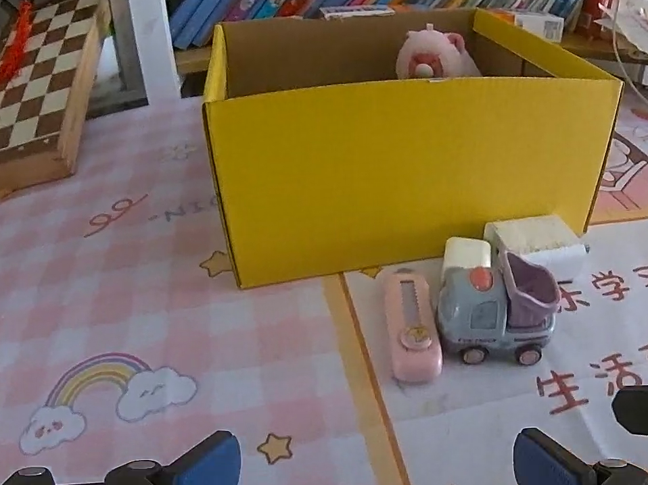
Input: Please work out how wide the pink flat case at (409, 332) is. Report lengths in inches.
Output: The span of the pink flat case at (409, 332) from edge to edge is 1.0 inches.
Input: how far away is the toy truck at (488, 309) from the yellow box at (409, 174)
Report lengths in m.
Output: The Euclidean distance from the yellow box at (409, 174) to the toy truck at (488, 309) measures 0.086 metres.
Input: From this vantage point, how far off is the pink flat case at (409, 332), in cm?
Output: In camera coordinates, the pink flat case at (409, 332) has a depth of 24.6 centimetres.
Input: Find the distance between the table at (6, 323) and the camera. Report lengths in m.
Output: Relative to the camera, the table at (6, 323) sits at a depth of 0.272 metres.
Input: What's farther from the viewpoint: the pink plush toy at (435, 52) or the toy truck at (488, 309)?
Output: Checking the pink plush toy at (435, 52) against the toy truck at (488, 309), the farther from the camera turns out to be the pink plush toy.
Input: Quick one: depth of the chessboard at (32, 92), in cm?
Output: The chessboard at (32, 92) appears at a camera distance of 39.1 centimetres.
